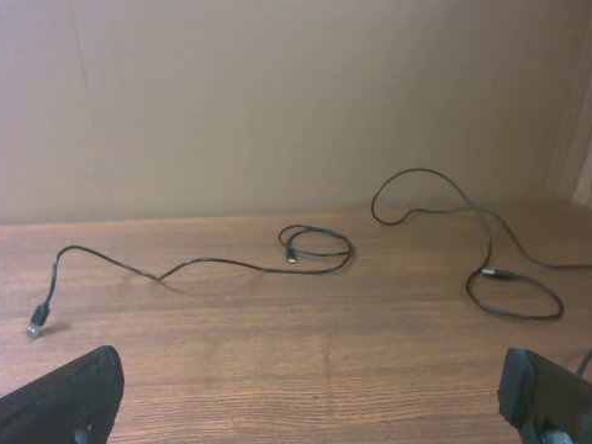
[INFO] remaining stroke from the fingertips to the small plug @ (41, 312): 23.6 centimeters
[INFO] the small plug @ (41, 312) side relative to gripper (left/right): left
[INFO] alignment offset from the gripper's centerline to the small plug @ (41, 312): left by 26.8 centimeters, then down by 16.7 centimeters
